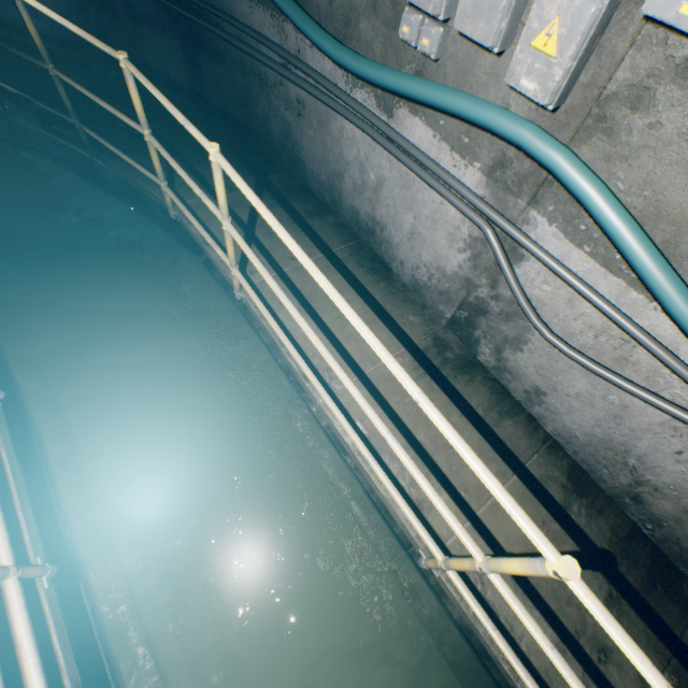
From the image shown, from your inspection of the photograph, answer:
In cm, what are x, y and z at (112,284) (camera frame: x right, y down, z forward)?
(-271, -70, 402)

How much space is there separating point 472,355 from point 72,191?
5378 mm

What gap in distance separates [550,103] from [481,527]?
8.02ft

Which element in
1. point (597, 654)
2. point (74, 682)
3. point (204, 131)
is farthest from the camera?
point (204, 131)

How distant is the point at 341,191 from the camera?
3.48m

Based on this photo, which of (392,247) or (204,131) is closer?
(392,247)

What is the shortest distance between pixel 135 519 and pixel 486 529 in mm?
2744

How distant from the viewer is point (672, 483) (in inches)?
83.1

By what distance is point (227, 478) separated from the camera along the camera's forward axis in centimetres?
312

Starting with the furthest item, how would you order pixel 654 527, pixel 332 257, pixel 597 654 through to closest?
pixel 332 257 → pixel 654 527 → pixel 597 654

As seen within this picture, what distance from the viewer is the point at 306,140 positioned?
3494 millimetres

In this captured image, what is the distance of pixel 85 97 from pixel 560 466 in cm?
640

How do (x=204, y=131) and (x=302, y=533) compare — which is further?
(x=204, y=131)

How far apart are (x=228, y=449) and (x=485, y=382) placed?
2.41 meters

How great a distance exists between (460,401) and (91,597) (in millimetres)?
3018

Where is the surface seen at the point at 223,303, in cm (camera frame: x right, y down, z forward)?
(-139, -46, 395)

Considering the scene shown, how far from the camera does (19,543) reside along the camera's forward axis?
6.22ft

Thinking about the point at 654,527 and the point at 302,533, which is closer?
the point at 654,527

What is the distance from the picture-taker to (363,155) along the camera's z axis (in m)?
3.00

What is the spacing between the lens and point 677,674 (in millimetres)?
2021

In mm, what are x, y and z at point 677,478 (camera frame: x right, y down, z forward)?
(2011, 813, 2072)

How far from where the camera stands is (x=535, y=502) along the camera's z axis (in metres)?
2.43

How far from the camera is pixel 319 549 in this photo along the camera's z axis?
2938 mm
